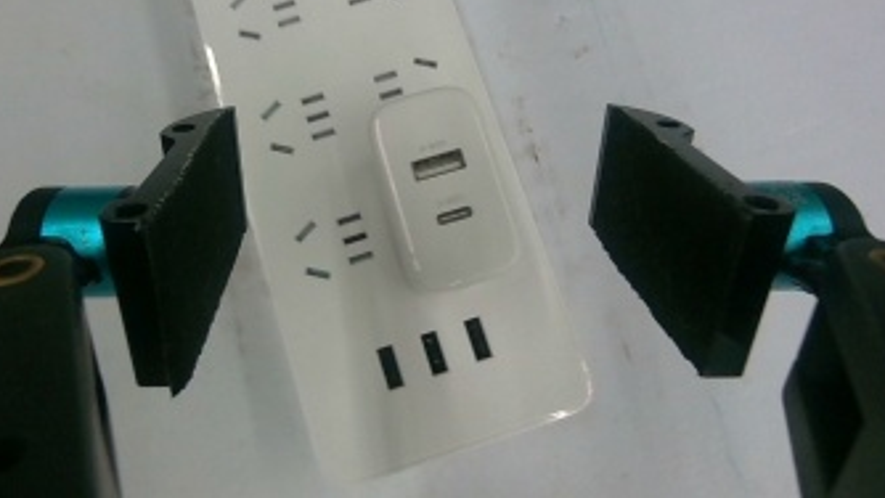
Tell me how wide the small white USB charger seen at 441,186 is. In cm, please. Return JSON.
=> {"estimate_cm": 3.5}
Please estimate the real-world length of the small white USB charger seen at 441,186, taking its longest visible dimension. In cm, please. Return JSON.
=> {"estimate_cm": 6.1}
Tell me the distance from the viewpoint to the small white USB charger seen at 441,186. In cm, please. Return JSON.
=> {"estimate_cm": 18.2}
